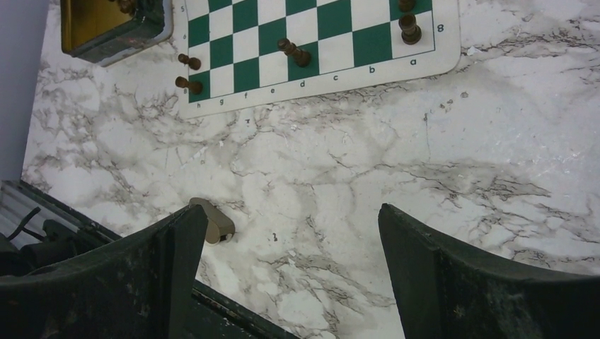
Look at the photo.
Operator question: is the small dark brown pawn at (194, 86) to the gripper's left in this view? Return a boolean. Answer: true
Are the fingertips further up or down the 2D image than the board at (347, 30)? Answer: down
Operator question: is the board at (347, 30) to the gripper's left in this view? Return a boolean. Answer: false
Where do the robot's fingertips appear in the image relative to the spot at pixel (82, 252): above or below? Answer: above
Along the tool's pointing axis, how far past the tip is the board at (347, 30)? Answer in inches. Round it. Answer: about 9 in
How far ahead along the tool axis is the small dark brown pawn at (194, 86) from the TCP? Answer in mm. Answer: about 242 mm
